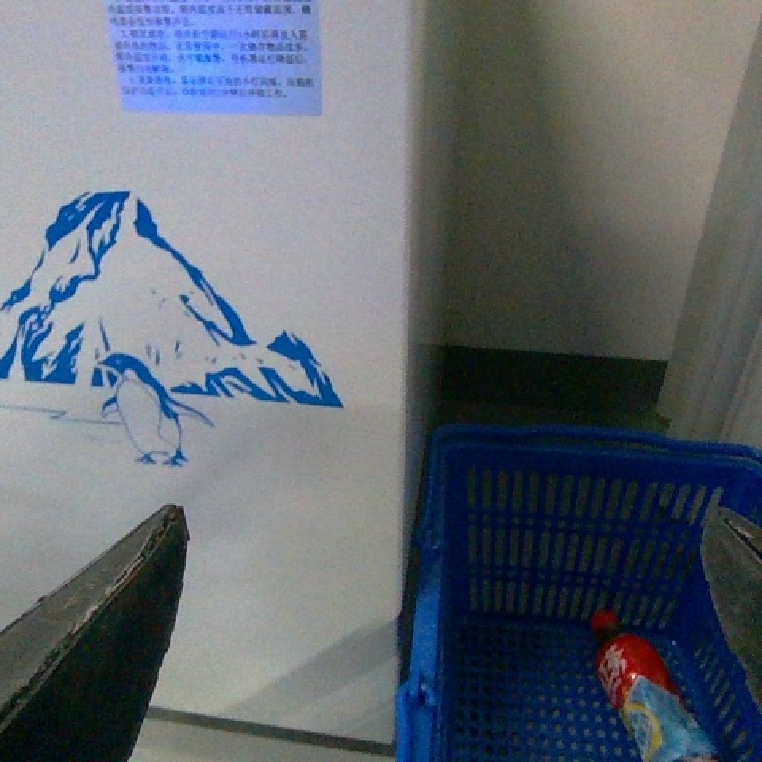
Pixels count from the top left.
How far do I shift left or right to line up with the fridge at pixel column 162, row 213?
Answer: Left: 4.6 inches
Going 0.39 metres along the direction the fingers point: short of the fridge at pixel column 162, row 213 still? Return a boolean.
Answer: False
